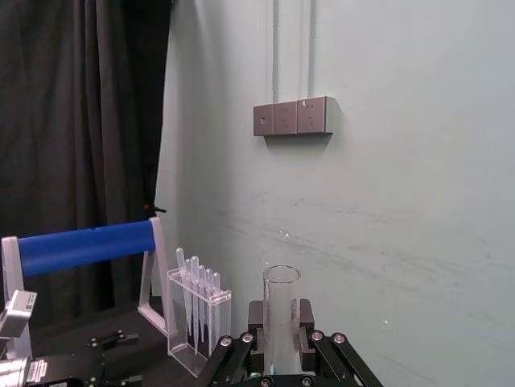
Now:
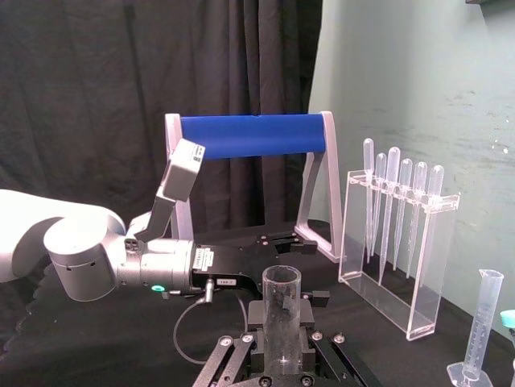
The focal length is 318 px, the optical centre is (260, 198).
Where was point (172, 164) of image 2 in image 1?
[8, 314]
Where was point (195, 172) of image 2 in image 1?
[28, 315]
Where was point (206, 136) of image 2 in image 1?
[47, 253]
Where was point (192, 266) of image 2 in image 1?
[26, 379]
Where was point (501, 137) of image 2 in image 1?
[284, 225]
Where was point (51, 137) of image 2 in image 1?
out of view
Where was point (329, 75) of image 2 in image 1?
[174, 159]
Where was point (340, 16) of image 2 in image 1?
[180, 115]
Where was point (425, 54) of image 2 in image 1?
[237, 160]
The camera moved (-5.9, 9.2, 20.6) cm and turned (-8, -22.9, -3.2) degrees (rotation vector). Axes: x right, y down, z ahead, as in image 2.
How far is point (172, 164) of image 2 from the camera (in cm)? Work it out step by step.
Match in image 1: (8, 314)
Lens distortion: small
Corrected for the turn = (8, 314) rotated by (8, 22.9, 3.2) degrees = (173, 241)
Parallax in y = 241 − 164 = 77 px
Pixels from centre = 241 − 198 = 43 px
Depth = (focal length × move down − pixels from centre × move ahead) / parallax = (318 × 9.2 − 43 × 20.6) / 77 = (2925.6 − 885.8) / 77 = 2039.8 / 77 = 26.5 cm
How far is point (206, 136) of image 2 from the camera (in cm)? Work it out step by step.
Match in image 1: (47, 253)
Lens distortion: small
Corrected for the turn = (47, 253) rotated by (8, 22.9, 3.2) degrees = (199, 196)
Parallax in y = 196 − 136 = 60 px
Pixels from centre = 196 − 198 = -2 px
Depth = (focal length × move down − pixels from centre × move ahead) / parallax = (318 × 9.2 − (-2) × 20.6) / 60 = (2925.6 − (-41.2)) / 60 = 2966.8 / 60 = 49.4 cm
